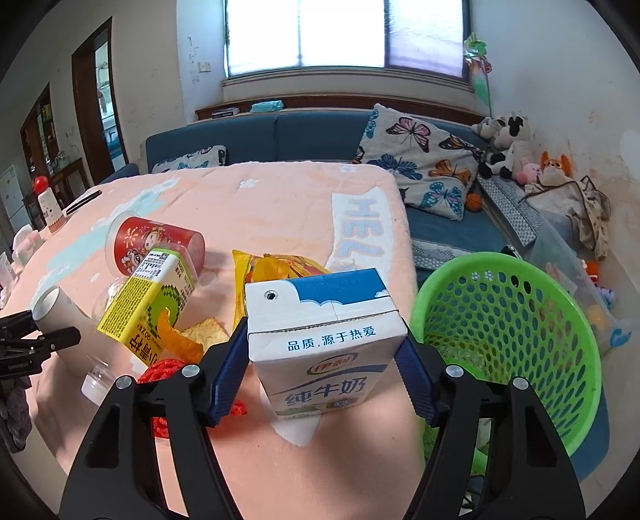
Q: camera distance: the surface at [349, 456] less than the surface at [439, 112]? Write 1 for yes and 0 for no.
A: 1
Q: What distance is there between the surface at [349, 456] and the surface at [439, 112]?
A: 163.3 cm or so.
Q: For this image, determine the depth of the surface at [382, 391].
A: 16.8 cm, roughly.
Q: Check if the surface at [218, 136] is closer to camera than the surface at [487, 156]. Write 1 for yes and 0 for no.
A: 0
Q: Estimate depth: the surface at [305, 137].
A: Its depth is about 116.7 cm.
